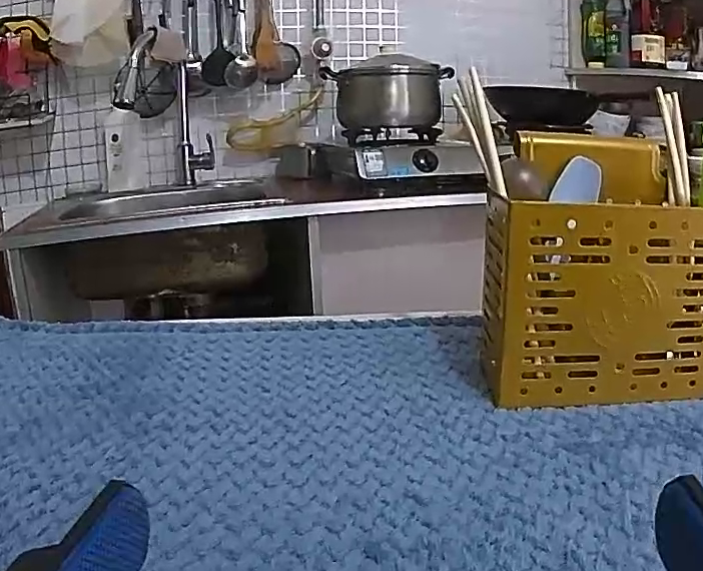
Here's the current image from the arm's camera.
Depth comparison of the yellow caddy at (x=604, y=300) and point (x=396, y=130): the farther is point (x=396, y=130).
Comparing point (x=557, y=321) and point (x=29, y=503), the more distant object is point (x=557, y=321).
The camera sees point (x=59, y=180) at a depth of 154.5 cm.
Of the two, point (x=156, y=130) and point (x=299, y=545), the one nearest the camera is point (x=299, y=545).
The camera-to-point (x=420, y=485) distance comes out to 29.6 cm.
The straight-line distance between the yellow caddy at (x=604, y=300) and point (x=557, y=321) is 3.2 cm.
